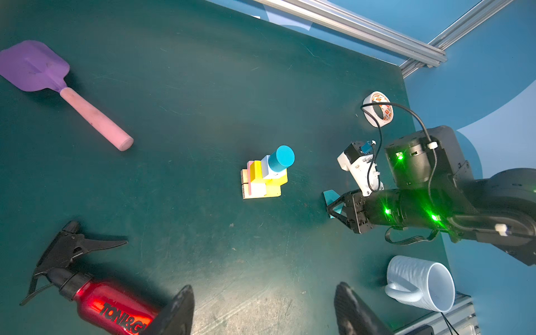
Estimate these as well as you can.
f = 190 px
**To get my fingers lined up with the teal cylinder at 281,158, which way and how far do I move sideways?**
Right 1.1 inches

**Along the direction of approach, how far does the teal house-shaped block at 330,200 lie ahead of the tips?**
Around 11.9 inches

**Which way is the teal house-shaped block at 330,200 from the gripper, left or right?**
Right

**distance from camera to the teal cylinder at 281,158?**
Around 10.5 inches

